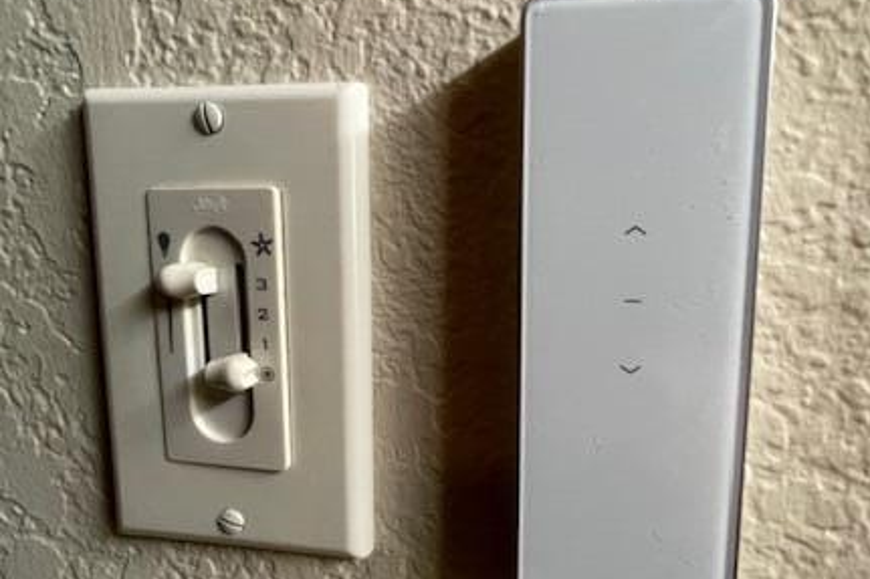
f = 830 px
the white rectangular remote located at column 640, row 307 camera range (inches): 7
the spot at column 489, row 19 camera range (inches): 8
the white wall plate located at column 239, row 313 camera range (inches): 8
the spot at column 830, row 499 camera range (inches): 8
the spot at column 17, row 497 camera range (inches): 10
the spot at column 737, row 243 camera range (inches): 7
